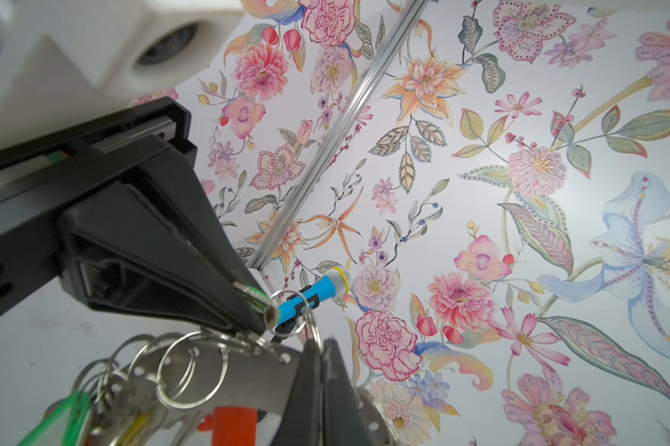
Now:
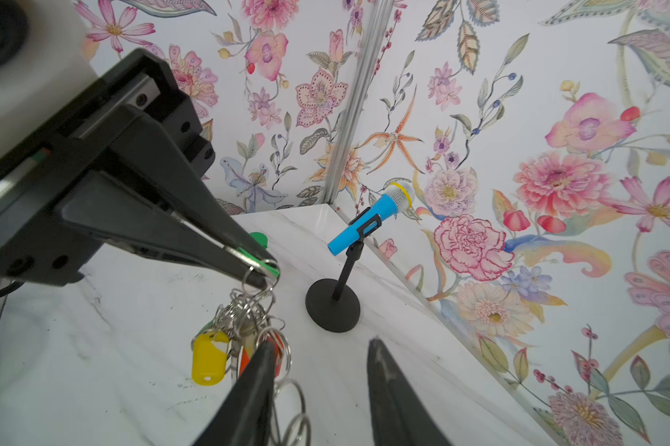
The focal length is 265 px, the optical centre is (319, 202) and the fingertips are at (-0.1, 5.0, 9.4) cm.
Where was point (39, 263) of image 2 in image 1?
[1, 277]
